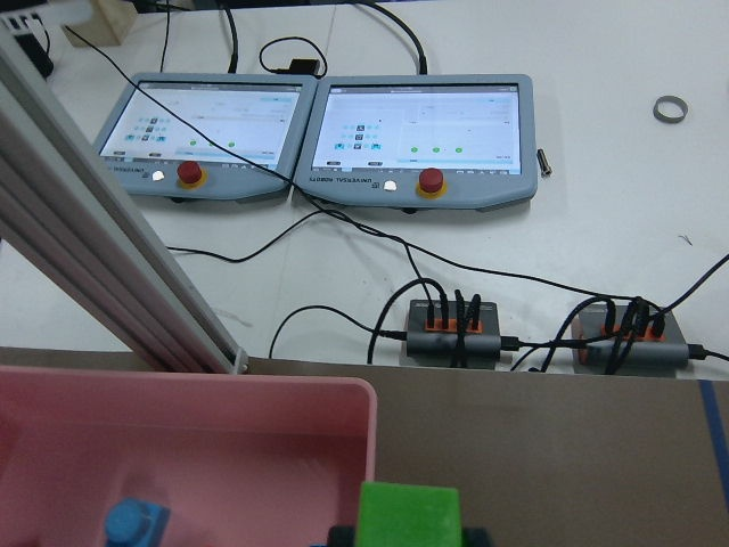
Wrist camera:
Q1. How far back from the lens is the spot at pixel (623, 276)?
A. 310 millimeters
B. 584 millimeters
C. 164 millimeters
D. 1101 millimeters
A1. B

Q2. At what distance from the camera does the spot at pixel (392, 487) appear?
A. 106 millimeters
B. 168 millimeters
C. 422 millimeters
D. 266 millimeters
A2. B

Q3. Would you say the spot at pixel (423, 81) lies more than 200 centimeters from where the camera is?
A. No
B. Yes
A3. A

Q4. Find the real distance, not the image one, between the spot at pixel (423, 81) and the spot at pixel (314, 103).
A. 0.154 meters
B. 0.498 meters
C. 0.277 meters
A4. A

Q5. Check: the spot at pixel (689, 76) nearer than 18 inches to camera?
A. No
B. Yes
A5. A

